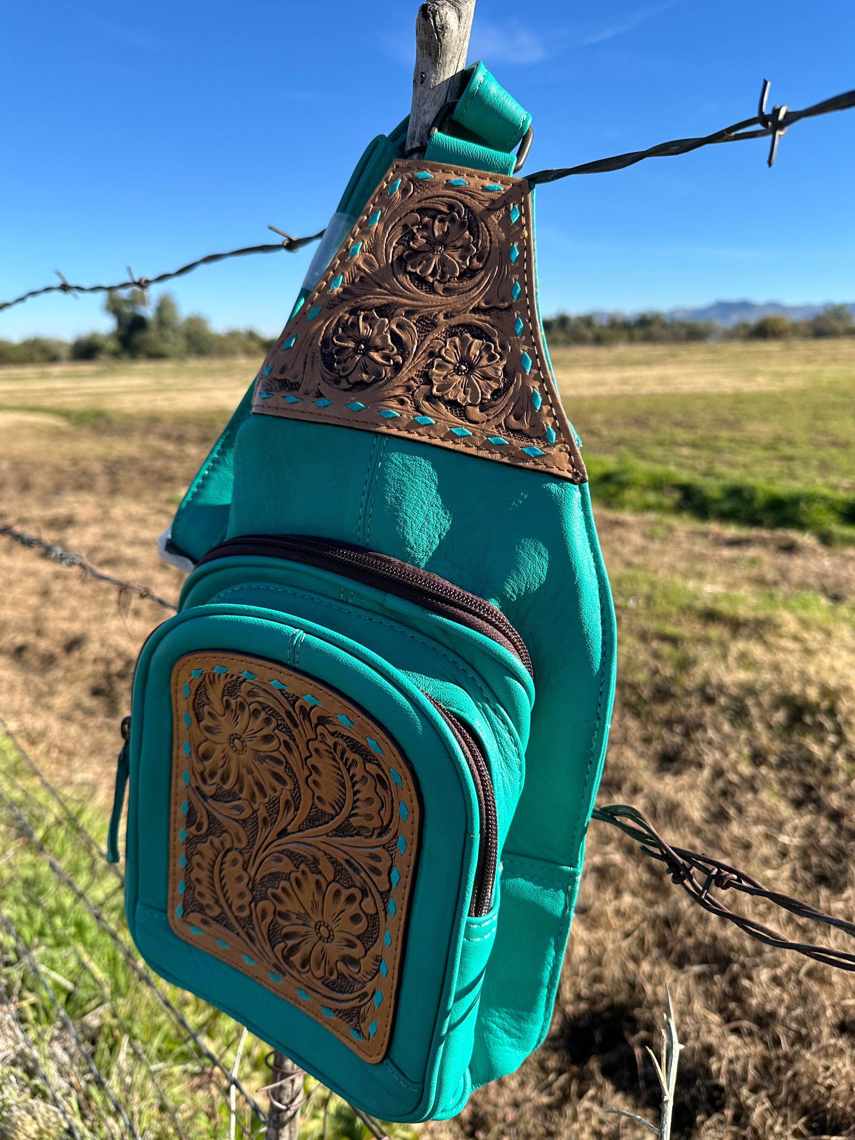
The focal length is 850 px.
what length is the tooled leather panel located at (292, 840)
Answer in cm.
14.0

the turquoise leather sling bag, width
Answer in cm.
14.9

The tooled leather panel located at (292, 840): how wide, in cm?
8.2

What's the real length of the zipper pull, longest dimension, in cm?
5.7

How long would the turquoise leather sling bag be if I held it up to a ruler, in cm?
33.0

